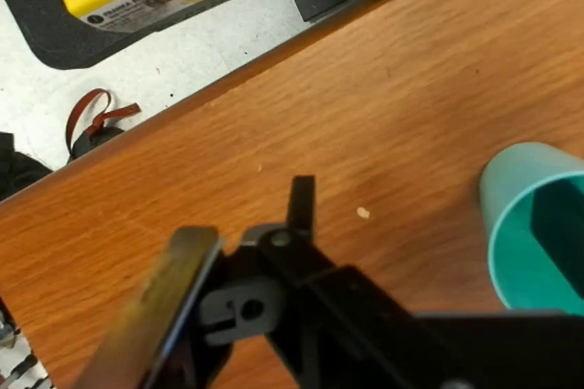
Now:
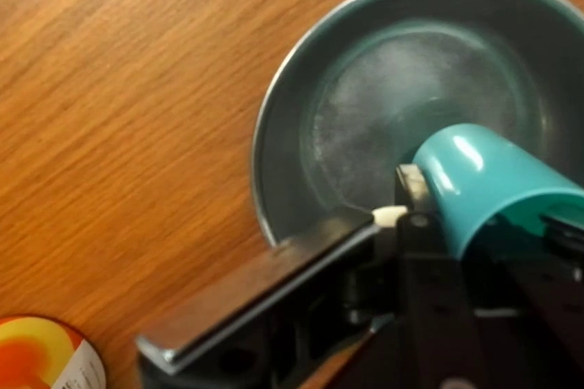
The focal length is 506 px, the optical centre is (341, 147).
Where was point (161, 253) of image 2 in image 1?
out of view
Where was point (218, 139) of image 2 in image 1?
out of view
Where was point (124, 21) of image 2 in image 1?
out of view
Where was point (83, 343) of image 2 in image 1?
out of view
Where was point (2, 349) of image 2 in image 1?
out of view
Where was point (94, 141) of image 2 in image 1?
out of view
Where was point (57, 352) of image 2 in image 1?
out of view
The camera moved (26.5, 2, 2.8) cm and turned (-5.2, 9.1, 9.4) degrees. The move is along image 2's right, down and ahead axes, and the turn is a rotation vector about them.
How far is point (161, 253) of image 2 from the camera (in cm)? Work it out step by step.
Same point in image 1: out of view, so can't triangulate
Estimated depth ≈ 21.9 cm
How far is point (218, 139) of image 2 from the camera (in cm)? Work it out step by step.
Same point in image 1: out of view, so can't triangulate
Estimated depth ≈ 20.5 cm
